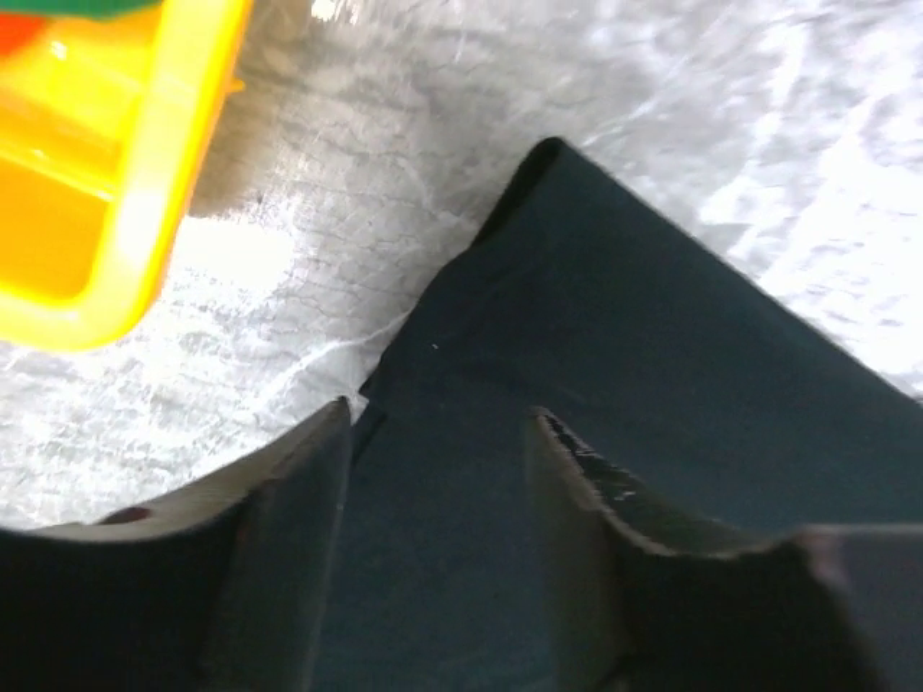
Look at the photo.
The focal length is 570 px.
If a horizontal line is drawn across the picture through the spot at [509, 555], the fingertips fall above it.
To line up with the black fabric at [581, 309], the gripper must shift right.
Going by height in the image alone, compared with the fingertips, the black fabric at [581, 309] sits higher.
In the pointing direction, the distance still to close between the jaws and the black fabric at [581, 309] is 60 mm.
